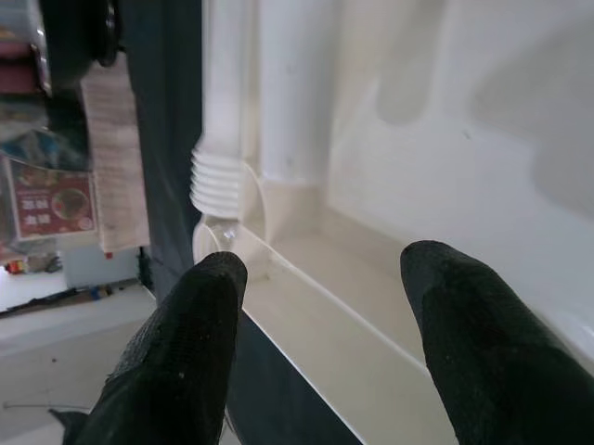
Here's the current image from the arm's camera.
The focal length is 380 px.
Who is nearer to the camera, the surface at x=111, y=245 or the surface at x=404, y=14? The surface at x=404, y=14.
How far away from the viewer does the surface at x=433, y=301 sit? 3.2 in.
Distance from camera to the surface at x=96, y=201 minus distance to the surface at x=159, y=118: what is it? 23.3 in.
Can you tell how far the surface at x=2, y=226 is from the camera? 35.4 in.
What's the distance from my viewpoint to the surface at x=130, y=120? 39.4 in.
